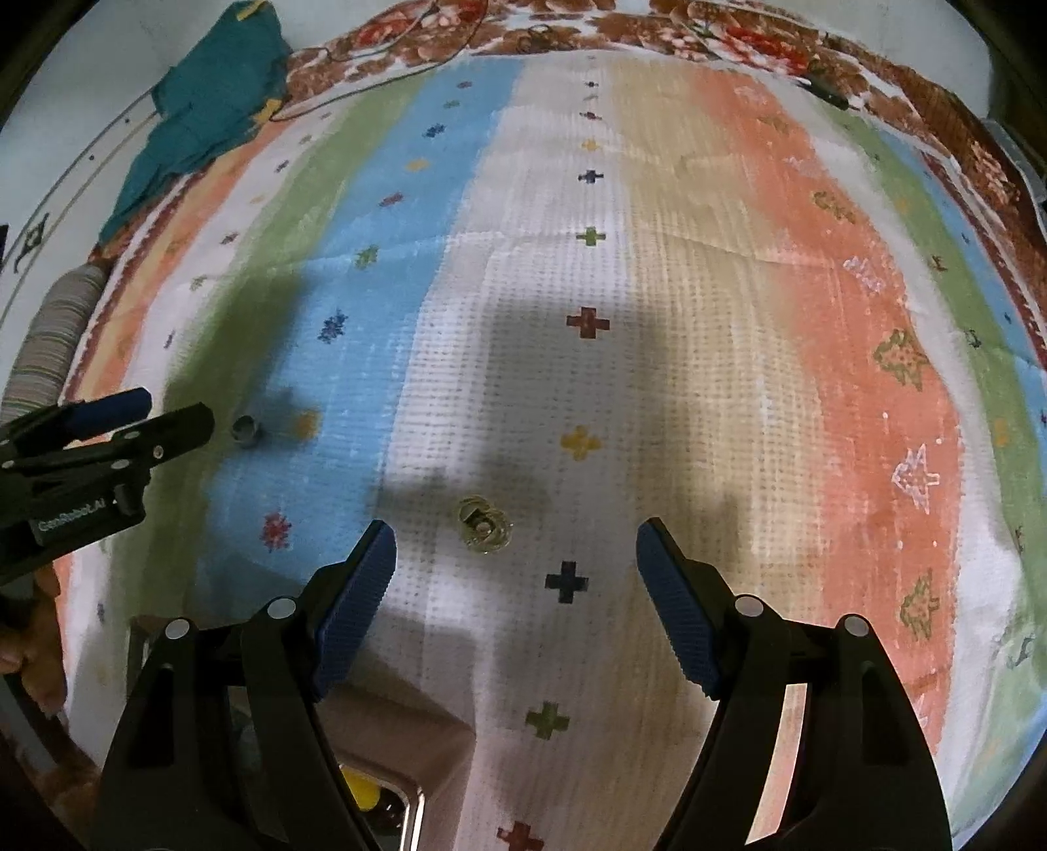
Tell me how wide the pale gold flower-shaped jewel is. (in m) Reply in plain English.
I'd put it at 0.021 meters.
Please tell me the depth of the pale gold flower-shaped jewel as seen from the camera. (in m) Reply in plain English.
Looks like 0.157 meters.
